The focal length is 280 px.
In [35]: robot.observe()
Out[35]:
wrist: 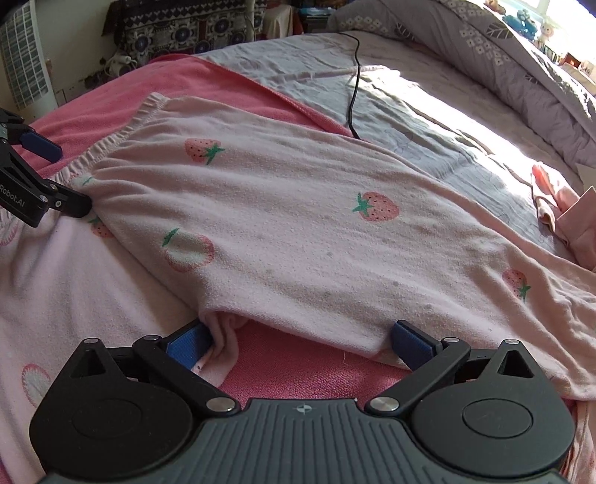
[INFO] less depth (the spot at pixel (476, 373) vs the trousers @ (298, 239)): spot at pixel (476, 373)
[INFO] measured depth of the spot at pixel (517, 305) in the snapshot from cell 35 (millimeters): 165
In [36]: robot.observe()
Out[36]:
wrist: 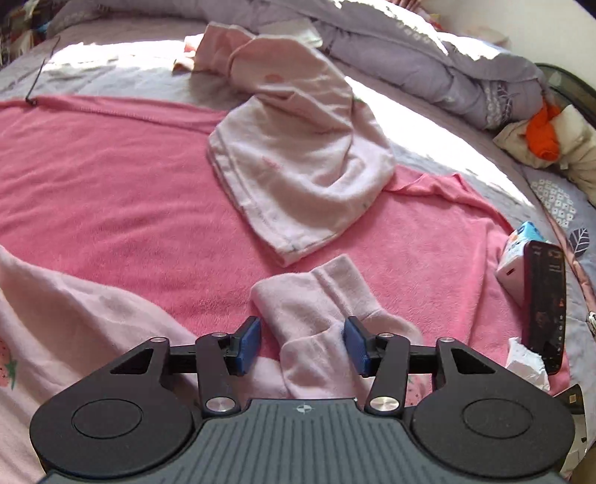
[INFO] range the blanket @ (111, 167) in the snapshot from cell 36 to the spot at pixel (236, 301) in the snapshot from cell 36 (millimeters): 165
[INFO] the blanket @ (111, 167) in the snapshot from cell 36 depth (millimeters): 190
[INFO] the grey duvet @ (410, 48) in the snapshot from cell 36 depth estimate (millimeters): 572
